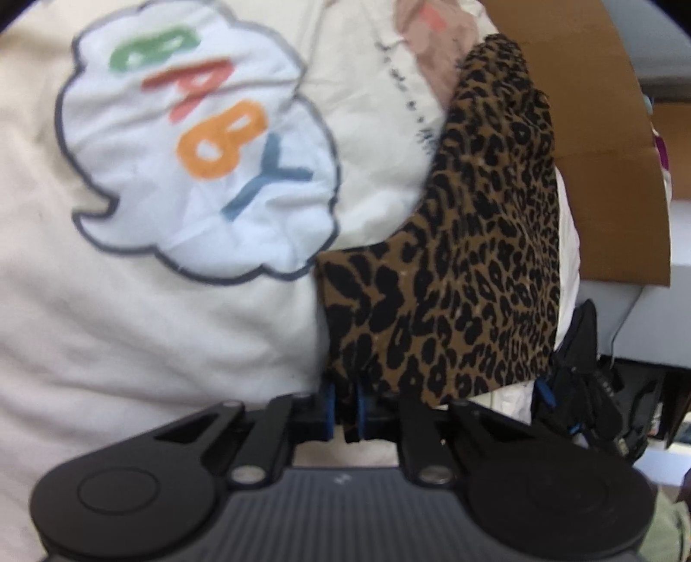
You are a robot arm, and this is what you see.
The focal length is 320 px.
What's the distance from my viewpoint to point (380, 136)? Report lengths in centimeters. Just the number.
18
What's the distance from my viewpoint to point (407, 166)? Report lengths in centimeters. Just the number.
19
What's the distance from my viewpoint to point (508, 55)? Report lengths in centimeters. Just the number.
23
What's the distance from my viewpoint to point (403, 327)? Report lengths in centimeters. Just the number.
17
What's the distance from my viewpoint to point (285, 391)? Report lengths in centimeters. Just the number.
14
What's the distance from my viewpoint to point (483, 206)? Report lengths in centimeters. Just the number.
23
